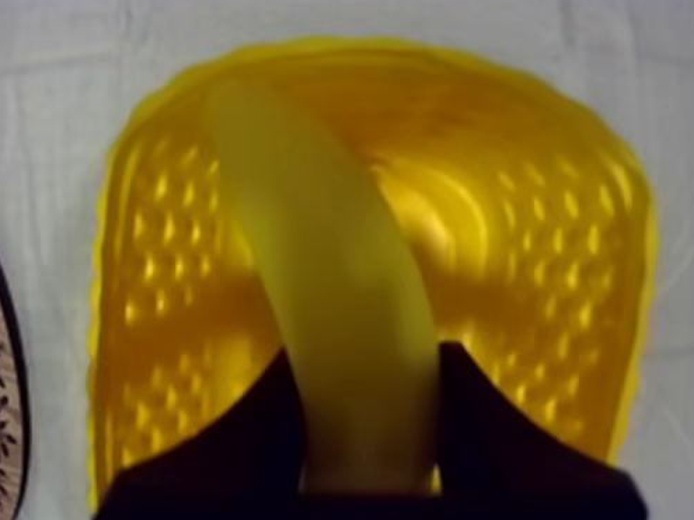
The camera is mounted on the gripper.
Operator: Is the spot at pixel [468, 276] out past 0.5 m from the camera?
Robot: No.
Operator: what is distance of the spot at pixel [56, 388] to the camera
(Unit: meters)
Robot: Relative to the camera, the spot at pixel [56, 388] sits at a depth of 0.262 m.
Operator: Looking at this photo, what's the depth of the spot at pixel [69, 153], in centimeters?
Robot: The spot at pixel [69, 153] appears at a camera distance of 25.7 cm.
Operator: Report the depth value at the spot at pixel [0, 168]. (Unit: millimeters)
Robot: From where the picture was taken, the spot at pixel [0, 168] is about 256 mm away.
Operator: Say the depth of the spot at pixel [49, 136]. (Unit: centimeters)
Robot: In camera coordinates, the spot at pixel [49, 136] has a depth of 25.6 cm.
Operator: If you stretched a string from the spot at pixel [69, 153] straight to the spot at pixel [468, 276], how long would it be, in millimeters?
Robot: The spot at pixel [69, 153] and the spot at pixel [468, 276] are 217 mm apart.
